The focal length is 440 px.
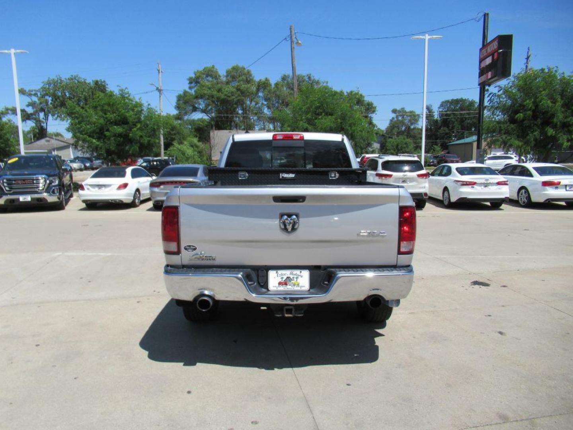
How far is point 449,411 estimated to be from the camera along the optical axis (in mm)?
3137

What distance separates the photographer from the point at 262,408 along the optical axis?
3.17 meters

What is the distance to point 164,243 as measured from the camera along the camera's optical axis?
144 inches

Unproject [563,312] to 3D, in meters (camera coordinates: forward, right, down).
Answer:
(5.05, 3.16, 1.11)

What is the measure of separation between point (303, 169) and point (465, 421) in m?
2.68

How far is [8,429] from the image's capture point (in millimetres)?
2916

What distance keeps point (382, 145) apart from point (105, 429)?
77595mm

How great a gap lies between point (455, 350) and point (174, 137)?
49441mm

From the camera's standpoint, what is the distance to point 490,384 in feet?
11.4

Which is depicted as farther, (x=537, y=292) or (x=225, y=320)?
(x=537, y=292)

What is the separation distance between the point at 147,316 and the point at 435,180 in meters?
13.7

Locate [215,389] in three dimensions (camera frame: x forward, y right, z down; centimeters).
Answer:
(342, -55, 135)

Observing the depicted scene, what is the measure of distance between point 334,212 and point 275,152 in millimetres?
2604

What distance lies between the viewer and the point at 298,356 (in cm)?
400

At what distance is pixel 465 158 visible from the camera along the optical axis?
200ft

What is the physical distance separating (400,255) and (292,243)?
0.91 meters

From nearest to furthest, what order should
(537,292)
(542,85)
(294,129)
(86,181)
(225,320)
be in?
(225,320) → (537,292) → (86,181) → (542,85) → (294,129)

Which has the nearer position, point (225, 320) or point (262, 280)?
point (262, 280)

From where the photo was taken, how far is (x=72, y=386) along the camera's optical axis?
3471 millimetres

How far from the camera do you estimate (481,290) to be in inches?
232

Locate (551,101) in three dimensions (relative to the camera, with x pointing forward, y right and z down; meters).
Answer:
(18.53, 11.11, -4.76)

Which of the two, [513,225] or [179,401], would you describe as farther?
[513,225]

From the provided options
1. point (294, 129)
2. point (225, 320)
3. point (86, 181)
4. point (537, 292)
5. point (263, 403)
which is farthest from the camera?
point (294, 129)
